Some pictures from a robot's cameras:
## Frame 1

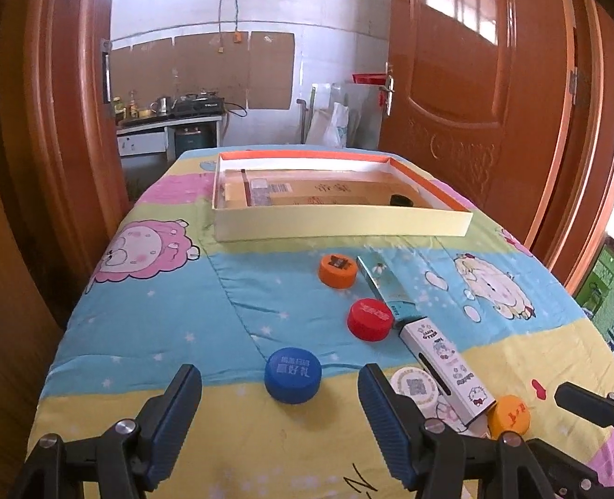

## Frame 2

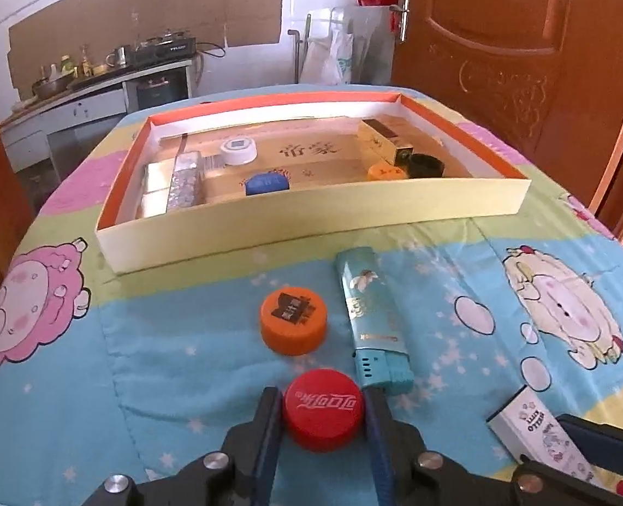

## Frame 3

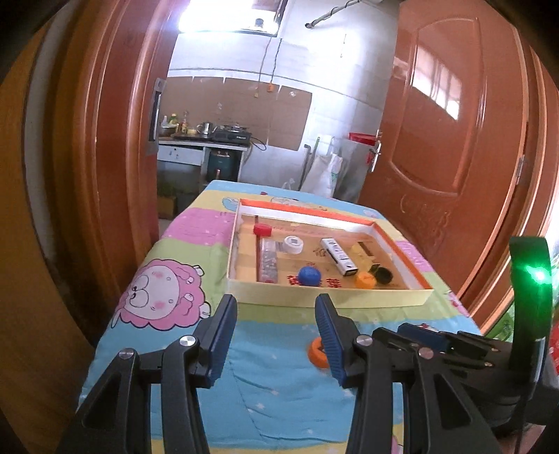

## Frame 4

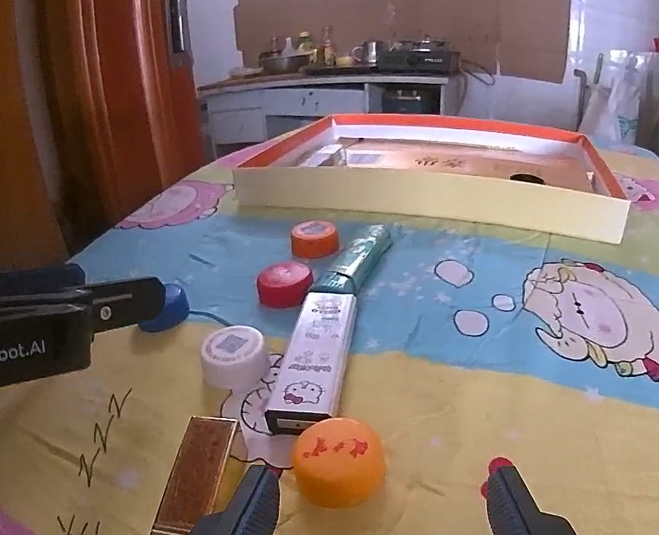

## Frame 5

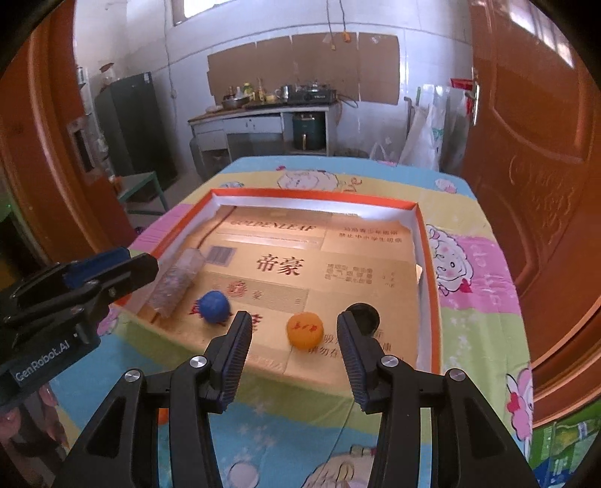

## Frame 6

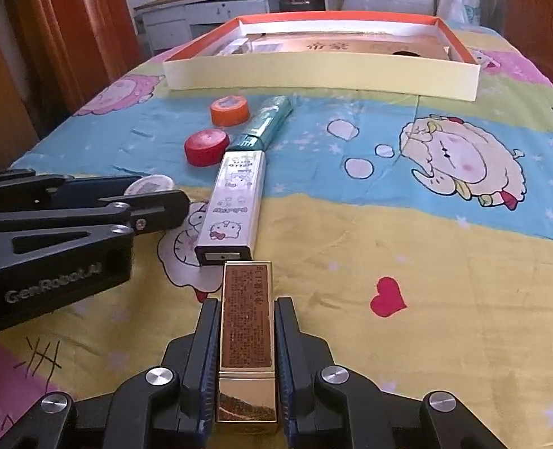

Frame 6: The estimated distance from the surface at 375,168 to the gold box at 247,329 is 12.6 cm.
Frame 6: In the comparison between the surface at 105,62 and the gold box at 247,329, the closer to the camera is the gold box at 247,329.
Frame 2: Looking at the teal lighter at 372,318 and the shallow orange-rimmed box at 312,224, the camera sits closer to the teal lighter.
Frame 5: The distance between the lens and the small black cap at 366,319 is 17.6 cm.
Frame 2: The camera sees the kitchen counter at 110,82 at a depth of 123.8 cm.
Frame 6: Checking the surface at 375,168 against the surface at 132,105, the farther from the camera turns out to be the surface at 132,105.
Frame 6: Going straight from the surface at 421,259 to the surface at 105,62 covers 43.5 cm.
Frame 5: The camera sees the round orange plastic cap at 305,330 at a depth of 17.4 cm.
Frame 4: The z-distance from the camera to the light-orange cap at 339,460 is 12.6 cm.
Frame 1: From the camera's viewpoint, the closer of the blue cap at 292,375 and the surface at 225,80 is the blue cap at 292,375.
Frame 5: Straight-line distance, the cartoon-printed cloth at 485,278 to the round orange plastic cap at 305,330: 21.7 cm.
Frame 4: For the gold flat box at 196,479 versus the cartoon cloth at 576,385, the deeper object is the cartoon cloth.
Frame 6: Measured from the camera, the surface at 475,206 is 16.3 cm away.
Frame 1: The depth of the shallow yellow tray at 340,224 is 27.7 cm.
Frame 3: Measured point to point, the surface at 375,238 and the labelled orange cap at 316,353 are 32.6 cm apart.
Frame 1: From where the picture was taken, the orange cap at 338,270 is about 21.5 cm away.
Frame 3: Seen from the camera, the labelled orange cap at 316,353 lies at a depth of 17.3 cm.
